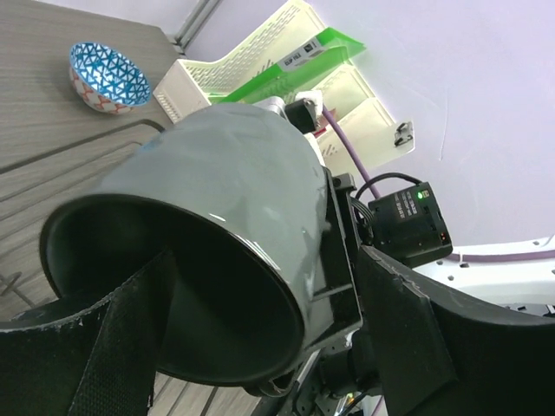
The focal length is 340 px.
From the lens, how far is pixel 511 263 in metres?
0.32

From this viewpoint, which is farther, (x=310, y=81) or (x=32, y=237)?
(x=310, y=81)

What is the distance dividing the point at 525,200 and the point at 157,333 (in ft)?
2.34

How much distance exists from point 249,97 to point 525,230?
0.57m

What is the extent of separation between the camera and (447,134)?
0.65m

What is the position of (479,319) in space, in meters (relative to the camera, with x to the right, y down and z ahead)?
(0.039, 0.022, 0.066)

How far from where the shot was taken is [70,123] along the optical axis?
469 mm

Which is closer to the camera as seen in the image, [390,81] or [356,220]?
[356,220]

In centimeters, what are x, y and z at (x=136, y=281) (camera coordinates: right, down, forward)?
(-4.3, 2.2, 10.3)

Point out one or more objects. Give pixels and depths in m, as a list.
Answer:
- dark grey mug (235, 191): 0.102 m

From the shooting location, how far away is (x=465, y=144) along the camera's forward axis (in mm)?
644

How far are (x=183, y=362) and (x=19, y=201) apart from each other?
349 mm

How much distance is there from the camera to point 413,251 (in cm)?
27.1

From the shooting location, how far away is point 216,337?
5.47 inches

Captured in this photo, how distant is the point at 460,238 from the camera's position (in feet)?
2.26

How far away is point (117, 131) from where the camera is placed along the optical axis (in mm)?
522

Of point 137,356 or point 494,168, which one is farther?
point 494,168

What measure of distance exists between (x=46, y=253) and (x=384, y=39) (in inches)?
28.01
